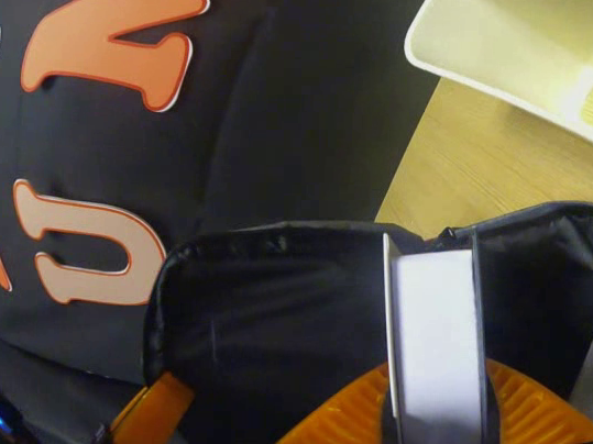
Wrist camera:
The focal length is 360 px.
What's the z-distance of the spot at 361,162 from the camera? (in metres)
0.604 m
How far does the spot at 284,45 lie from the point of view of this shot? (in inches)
17.7 in
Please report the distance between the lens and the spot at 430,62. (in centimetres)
21.9 cm
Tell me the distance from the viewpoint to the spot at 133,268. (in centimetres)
63.8 cm
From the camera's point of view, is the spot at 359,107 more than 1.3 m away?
no
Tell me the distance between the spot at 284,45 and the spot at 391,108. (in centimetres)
21.9 cm
